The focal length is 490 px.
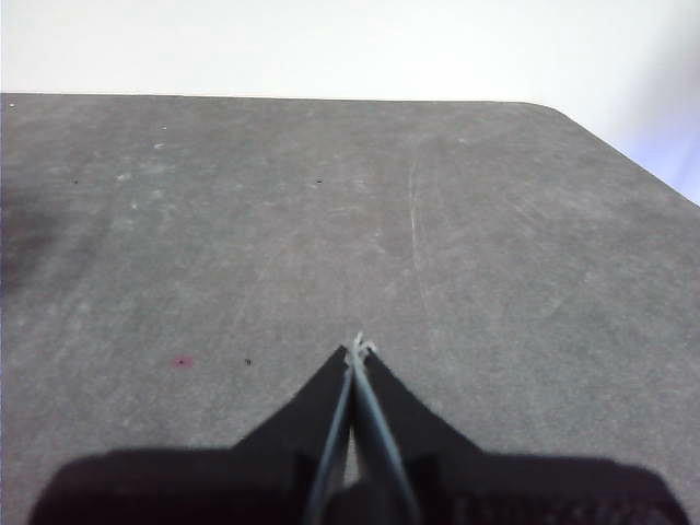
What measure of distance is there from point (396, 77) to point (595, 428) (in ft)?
1.92

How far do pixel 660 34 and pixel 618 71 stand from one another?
7.2cm

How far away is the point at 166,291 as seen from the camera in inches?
13.15

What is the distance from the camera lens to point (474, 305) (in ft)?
1.12

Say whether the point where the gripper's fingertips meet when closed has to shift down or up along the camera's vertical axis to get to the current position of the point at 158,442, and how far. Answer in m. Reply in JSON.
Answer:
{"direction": "down", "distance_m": 0.061}

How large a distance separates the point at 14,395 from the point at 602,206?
490 millimetres

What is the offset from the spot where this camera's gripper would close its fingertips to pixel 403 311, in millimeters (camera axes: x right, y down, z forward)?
(30, 8, 198)

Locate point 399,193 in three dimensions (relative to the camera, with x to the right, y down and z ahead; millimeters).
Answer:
(40, -67, 483)

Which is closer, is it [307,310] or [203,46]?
[307,310]

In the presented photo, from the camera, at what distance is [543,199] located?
49.0 centimetres

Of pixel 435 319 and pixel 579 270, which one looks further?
pixel 579 270

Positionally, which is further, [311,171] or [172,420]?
[311,171]

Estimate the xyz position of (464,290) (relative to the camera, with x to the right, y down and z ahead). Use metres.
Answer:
(0.076, 0.021, 0.355)

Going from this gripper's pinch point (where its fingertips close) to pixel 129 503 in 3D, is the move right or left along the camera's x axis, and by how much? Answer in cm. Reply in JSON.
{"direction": "left", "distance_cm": 2.4}

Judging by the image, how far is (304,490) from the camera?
0.07 metres

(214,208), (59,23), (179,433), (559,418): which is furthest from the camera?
(59,23)

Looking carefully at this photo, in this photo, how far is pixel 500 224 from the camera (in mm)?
441

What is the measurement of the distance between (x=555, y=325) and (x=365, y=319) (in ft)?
0.41

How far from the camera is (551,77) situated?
0.74m

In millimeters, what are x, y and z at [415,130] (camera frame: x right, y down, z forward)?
(73, -170, 641)

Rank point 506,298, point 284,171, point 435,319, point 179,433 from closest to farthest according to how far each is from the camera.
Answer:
point 179,433, point 435,319, point 506,298, point 284,171

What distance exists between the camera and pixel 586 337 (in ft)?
1.05

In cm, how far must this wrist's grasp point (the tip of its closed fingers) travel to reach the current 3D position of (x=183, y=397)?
16.4

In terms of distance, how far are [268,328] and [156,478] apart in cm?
25.9

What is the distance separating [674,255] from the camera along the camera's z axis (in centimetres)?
41.5

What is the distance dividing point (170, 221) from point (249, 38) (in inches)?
15.06

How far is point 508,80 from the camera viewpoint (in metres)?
0.73
